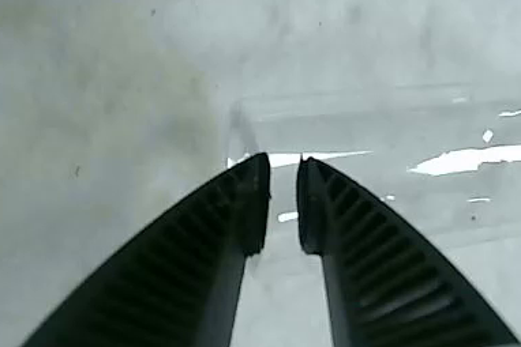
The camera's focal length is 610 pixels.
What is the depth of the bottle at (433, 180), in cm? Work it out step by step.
Real span ≈ 5.2 cm
Endpoints: (428, 87), (437, 238)
Apparent span = sqrt((437 - 428)^2 + (238 - 87)^2) = 151 px
Distance = focal length * real span / apparent span = 610 * 5.2 / 151 = 21.0 cm
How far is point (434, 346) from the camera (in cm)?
8.7
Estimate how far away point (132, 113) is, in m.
0.183
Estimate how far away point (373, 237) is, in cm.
11.3
